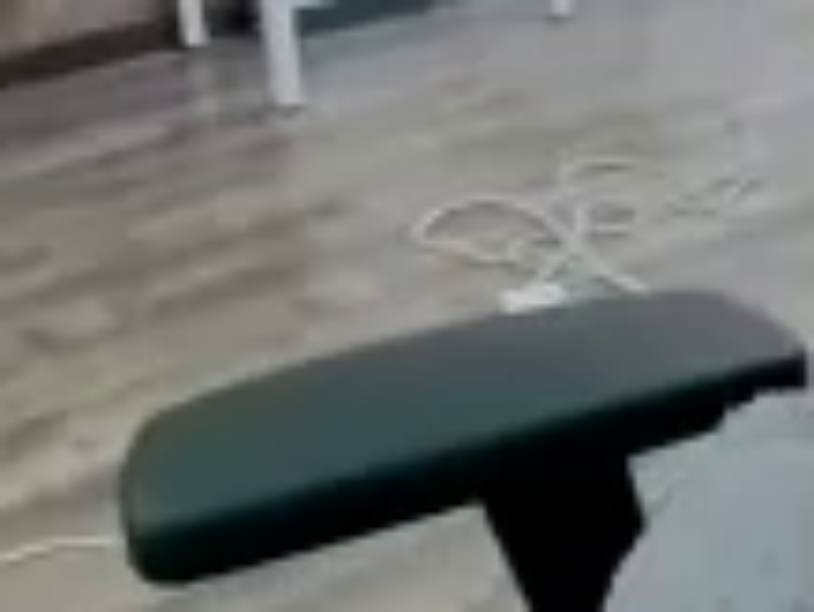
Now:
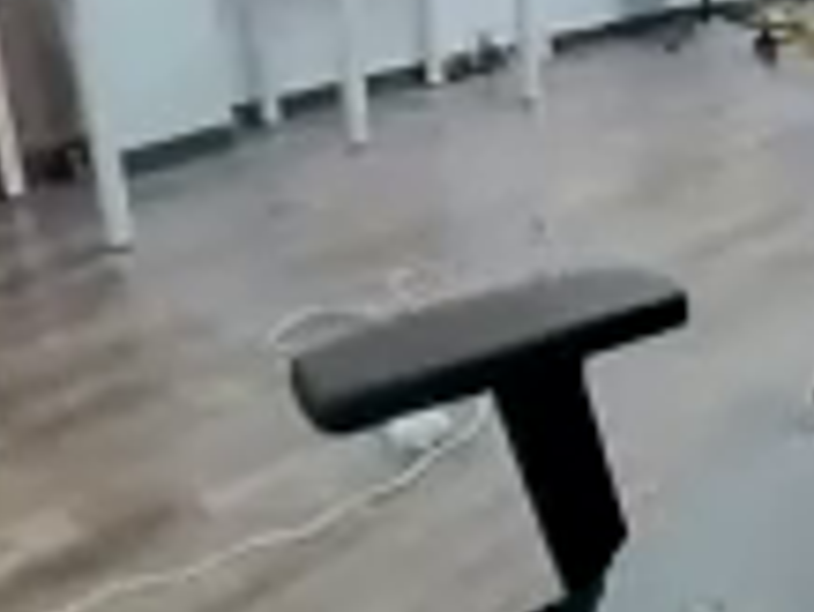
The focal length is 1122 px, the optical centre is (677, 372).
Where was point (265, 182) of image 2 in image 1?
[454, 49]
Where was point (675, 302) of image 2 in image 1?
[787, 369]
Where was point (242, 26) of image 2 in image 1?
out of view
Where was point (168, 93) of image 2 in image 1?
out of view
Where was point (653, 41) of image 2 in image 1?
out of view
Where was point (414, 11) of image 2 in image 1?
out of view
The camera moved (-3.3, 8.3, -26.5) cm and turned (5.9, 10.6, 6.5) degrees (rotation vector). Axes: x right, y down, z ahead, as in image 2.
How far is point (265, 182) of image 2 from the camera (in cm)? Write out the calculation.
Same point in image 1: (454, 49)
Lens distortion: too large to triangulate
Estimated depth ≈ 297.6 cm
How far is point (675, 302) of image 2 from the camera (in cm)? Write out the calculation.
Same point in image 1: (787, 369)
Lens distortion: small
With the camera's turn undone = (787, 369) rotated by (-5.9, -10.6, -6.5) degrees = (585, 484)
Shift in y = 484 − 302 = 182 px
Pixels from centre = 484 − 372 = 112 px
Depth = (focal length × move down − pixels from centre × move ahead) ÷ shift = (1122 × 8.3 − 112 × (-26.5)) ÷ 182 = (9312.6 − (-2968)) ÷ 182 = 12280.6 ÷ 182 = 67.5 cm
